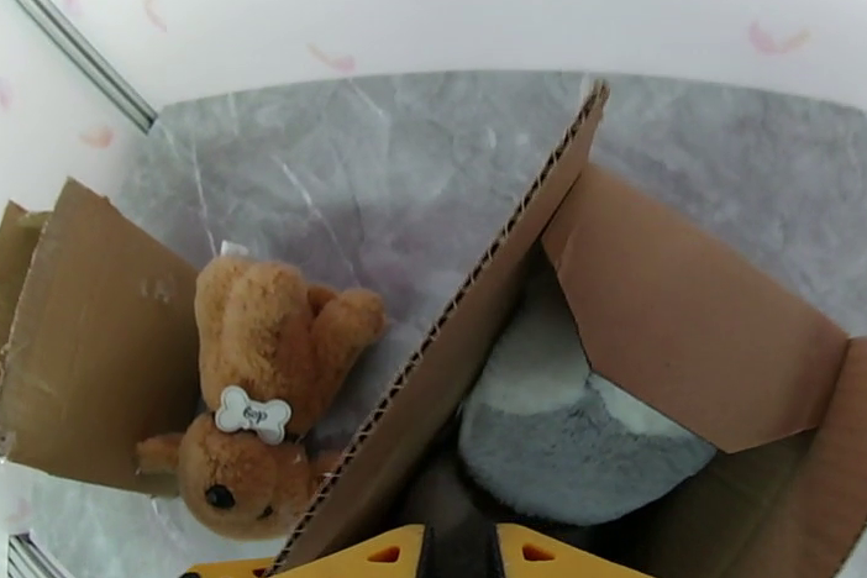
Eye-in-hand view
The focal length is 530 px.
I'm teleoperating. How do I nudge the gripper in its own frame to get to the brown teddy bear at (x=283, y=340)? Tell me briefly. Shift 12.7 cm left, 11.6 cm down and 24.2 cm forward.
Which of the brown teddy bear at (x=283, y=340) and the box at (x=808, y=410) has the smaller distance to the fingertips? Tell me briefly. The box — that one's closer.
